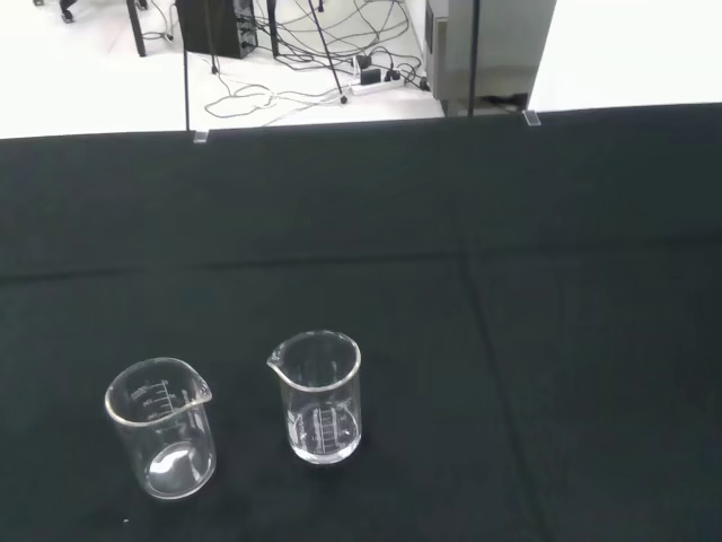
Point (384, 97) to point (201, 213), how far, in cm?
191.5 centimeters

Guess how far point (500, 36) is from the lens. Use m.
2.224 meters

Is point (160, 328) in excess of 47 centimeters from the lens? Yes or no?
Yes

